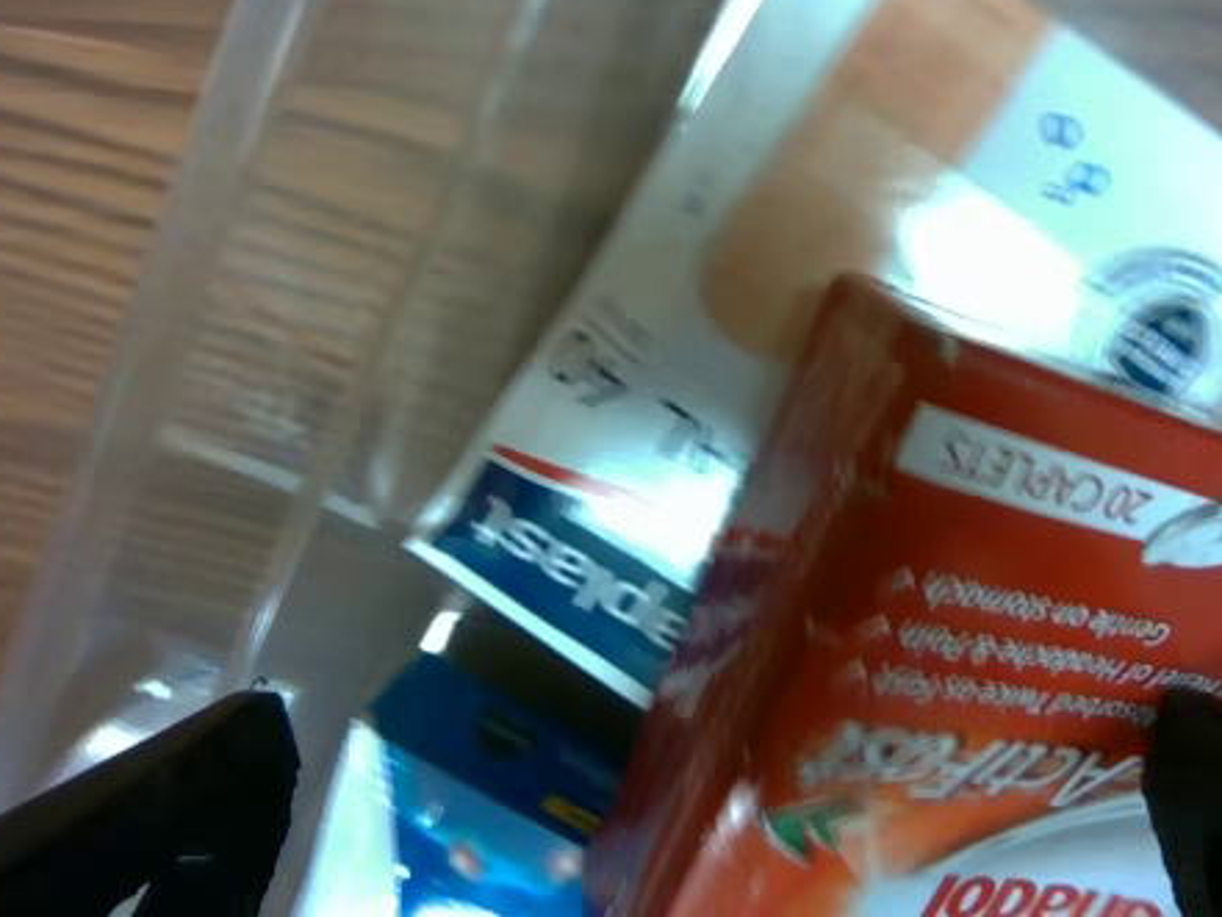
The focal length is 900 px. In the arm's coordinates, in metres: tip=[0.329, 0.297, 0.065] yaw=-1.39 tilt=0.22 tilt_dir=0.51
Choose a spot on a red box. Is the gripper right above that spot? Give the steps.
Red box: at (1021, 552)
Spot straight below the gripper: (705, 744)
Gap right in the image ≈ 0.030 m
Gap up in the image ≈ 0.024 m
Image right, in the arm's axes = (cos(yaw), sin(yaw)) = (cos(-1.39), sin(-1.39)) = (0.180, -0.984)
Image up, in the arm's axes = (-sin(yaw), cos(yaw)) = (0.984, 0.180)
Move = gap right × image right + gap up × image up = 0.030 × (0.180, -0.984) + 0.024 × (0.984, 0.180) = (0.029, -0.025) m
Goal = tip + move = (0.329, 0.297) + (0.029, -0.025) = (0.358, 0.272) m
Distance to move = √(0.029² + (-0.025)²) = 0.038 m
Lined up (within 0.02 m)? 0.038 ≥ 0.02, so no
